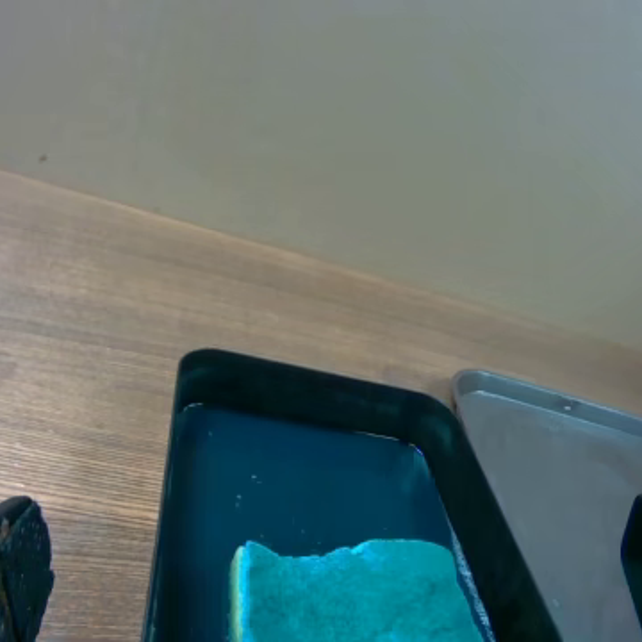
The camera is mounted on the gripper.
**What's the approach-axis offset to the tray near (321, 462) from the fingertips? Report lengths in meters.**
about 0.217 meters

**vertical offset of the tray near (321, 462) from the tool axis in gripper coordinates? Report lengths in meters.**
down by 0.167 meters

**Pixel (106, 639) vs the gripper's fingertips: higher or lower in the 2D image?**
lower

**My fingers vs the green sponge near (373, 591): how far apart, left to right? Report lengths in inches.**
right by 0.7 inches

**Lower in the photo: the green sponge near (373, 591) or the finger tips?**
the green sponge near (373, 591)

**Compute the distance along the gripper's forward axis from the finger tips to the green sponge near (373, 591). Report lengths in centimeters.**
about 10.8 centimeters

